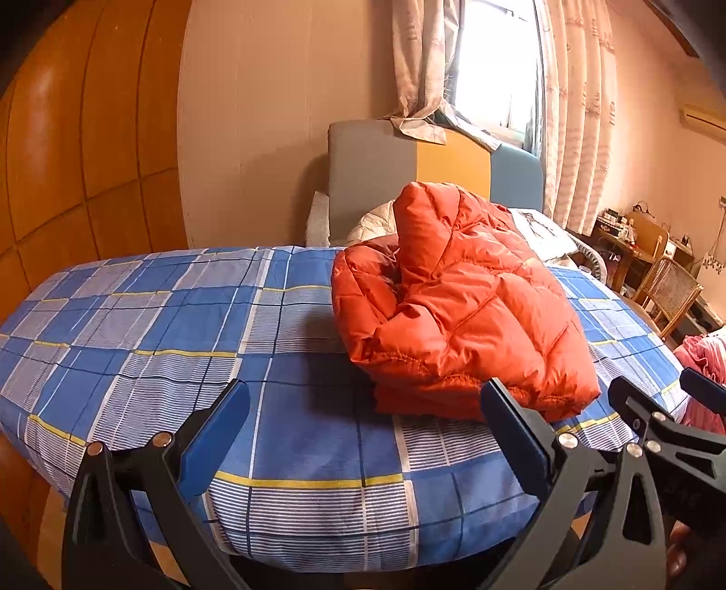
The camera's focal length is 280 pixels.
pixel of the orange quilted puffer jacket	(458, 309)
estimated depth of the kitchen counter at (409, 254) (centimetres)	no kitchen counter in view
